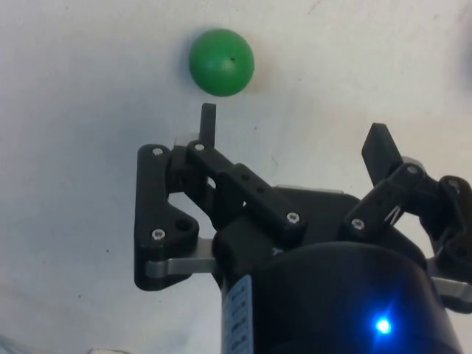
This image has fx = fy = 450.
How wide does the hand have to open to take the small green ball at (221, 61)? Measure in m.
Somewhere near 0.042 metres.
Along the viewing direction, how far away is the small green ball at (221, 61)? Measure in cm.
The depth is 28.2 centimetres.
